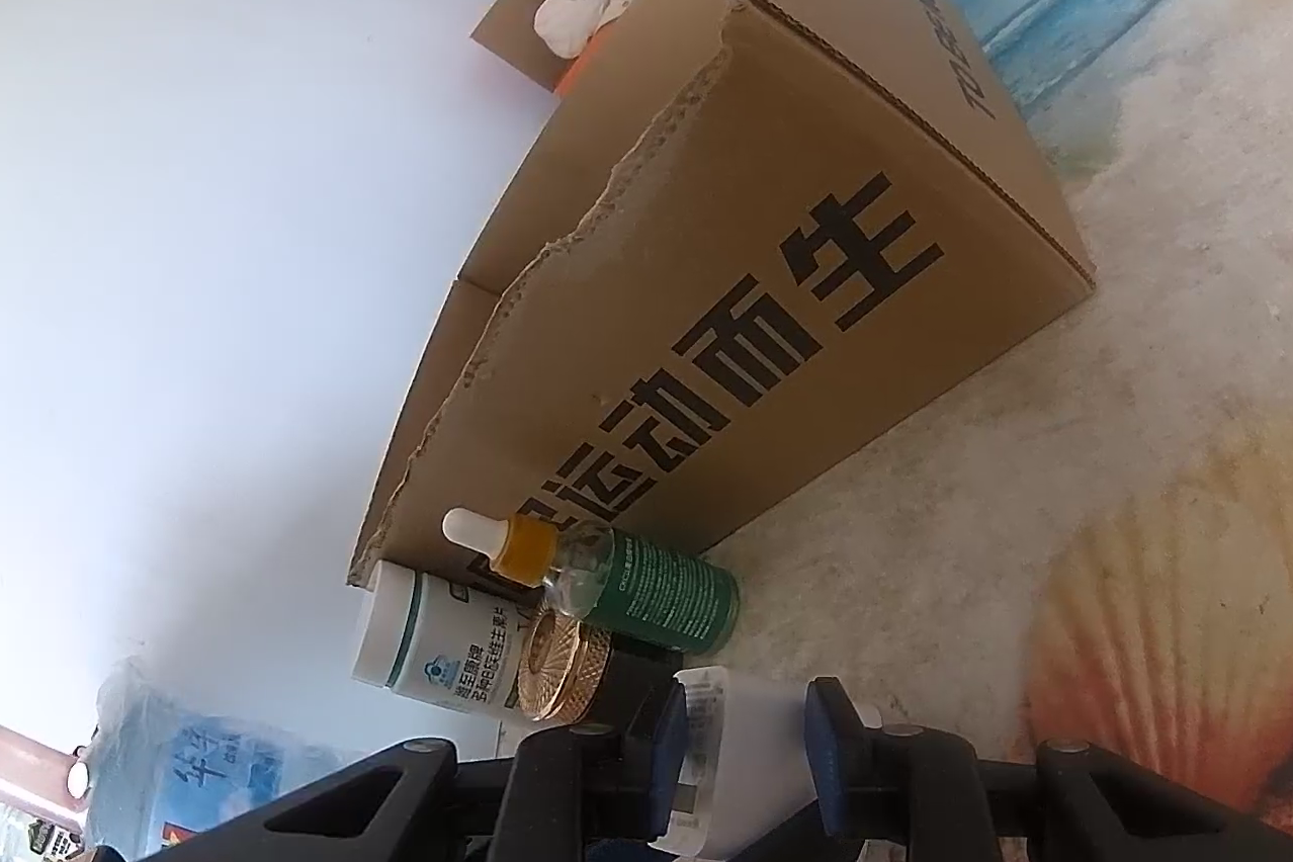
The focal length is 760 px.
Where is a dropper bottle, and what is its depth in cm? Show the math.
Position in the image: (608, 577)
Edges: (445, 518), (734, 623)
Size in the image = √((734 − 445)² + (623 − 518)²) = 307 px
True size ≈ 9.6 cm
Depth = focal length × true size ÷ size in the image = 760 × 9.6 ÷ 307 = 23.8 cm
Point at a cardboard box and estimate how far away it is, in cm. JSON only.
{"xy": [788, 206], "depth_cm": 14.8}
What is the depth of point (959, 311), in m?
0.174
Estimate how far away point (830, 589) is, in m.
0.213
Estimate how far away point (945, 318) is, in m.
0.175
